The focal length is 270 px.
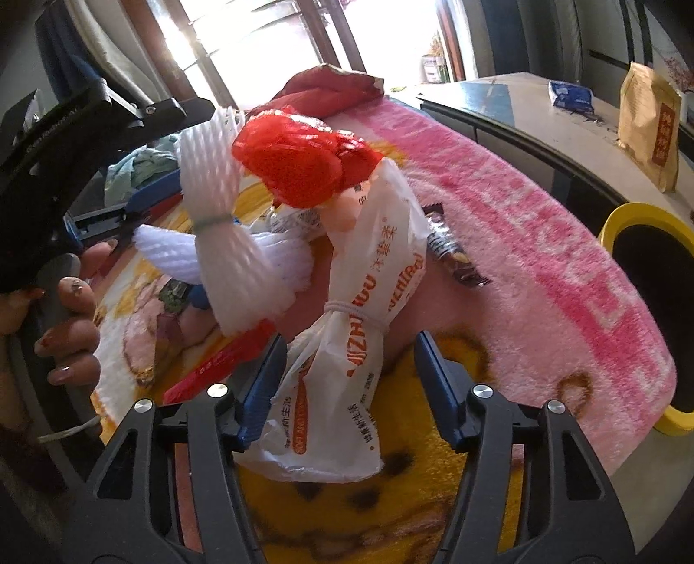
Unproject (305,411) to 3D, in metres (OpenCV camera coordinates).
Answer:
(-0.017, 0.053, 0.095)

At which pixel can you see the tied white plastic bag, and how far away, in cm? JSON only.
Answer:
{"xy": [364, 312], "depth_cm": 12.1}

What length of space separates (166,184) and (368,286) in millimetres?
161

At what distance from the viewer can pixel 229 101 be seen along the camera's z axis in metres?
1.17

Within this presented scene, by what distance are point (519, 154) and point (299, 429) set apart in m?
0.72

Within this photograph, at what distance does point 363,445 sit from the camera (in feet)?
0.31

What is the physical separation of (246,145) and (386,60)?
271.0 cm

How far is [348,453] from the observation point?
0.09m

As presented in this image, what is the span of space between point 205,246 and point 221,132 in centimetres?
6.8

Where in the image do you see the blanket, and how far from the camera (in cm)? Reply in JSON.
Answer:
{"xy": [499, 243], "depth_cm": 15.7}

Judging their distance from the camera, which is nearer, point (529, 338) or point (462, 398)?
point (462, 398)

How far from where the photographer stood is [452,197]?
7.78 inches

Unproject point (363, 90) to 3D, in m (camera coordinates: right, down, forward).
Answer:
(0.029, -0.332, 0.394)

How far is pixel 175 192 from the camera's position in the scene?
159 mm

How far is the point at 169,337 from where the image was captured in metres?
0.18

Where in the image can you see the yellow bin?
(624, 217)

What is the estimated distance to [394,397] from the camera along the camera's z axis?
0.403 ft

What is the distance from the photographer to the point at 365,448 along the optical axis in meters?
0.09

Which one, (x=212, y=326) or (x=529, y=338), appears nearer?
(x=529, y=338)

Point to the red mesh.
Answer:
[299, 160]

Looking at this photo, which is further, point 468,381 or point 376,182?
point 376,182
